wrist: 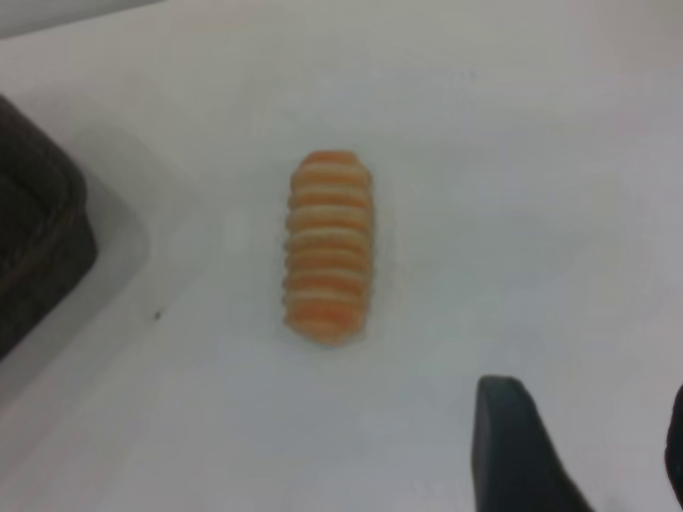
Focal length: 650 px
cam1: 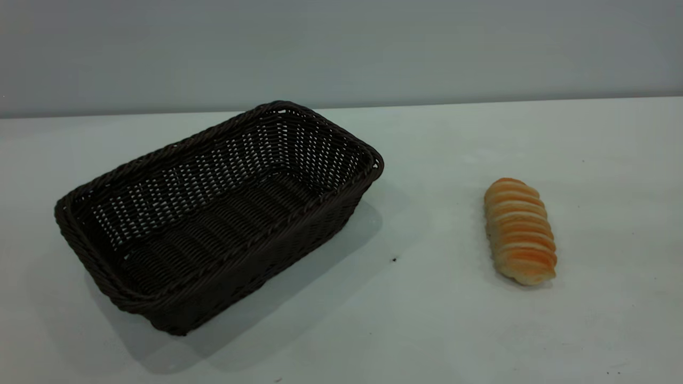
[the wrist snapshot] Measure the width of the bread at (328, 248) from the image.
A gripper closing on the bread at (328, 248) needs an opening of about 6.2 cm.
